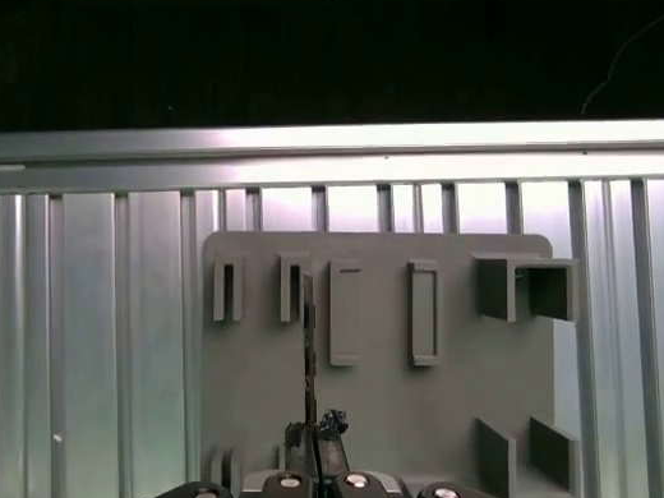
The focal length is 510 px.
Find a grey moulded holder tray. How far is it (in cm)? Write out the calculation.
Location: (436, 324)
Opposite edges: (203, 371), (551, 374)
Size in pixels = sqrt((551 - 203)^2 + (374 - 371)^2) = 348 px
Real size ≈ 20.6 cm
Depth = focal length * real size / size in pixels = 510 * 20.6 / 348 = 30.2 cm
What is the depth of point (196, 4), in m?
1.104
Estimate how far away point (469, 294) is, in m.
0.299
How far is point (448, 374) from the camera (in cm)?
29.7
